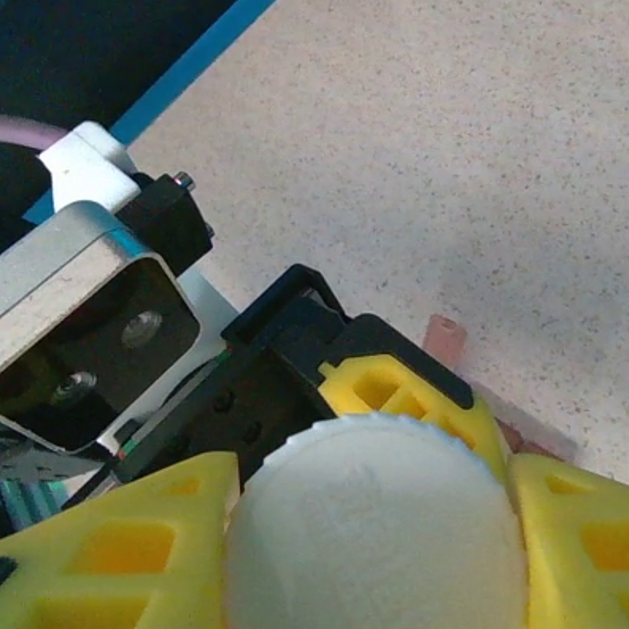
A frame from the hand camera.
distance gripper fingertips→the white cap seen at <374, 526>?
1.6 centimetres
